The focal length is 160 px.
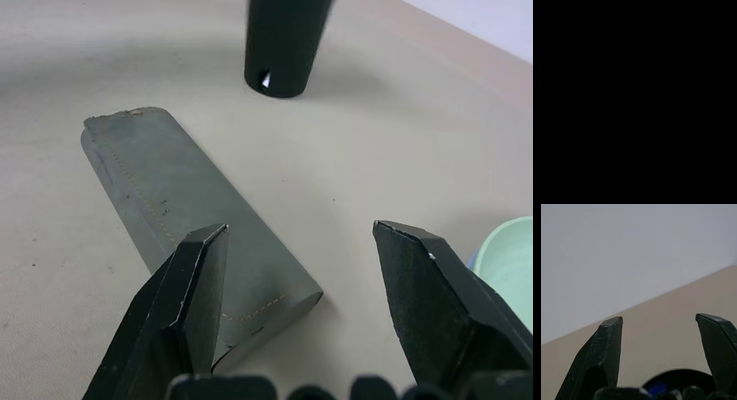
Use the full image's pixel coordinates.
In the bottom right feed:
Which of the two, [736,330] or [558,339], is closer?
[736,330]

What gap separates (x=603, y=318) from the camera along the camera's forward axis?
607 millimetres

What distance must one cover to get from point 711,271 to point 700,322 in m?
0.79

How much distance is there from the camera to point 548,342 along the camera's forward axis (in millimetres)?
517

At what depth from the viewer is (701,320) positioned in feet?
0.31

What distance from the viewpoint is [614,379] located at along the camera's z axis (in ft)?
0.23

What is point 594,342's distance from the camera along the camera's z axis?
0.07m

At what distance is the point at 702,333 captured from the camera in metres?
0.09

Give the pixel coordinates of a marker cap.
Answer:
(656, 389)

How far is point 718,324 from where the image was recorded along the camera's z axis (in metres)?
0.07

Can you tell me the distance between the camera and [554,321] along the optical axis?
1.752 ft

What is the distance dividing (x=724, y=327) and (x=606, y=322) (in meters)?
0.06

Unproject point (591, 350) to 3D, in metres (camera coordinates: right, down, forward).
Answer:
(-0.019, 0.019, 0.064)

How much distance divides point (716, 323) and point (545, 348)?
0.53m

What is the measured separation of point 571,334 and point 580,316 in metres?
0.07

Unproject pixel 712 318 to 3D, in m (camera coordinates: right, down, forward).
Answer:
(0.038, 0.009, 0.082)
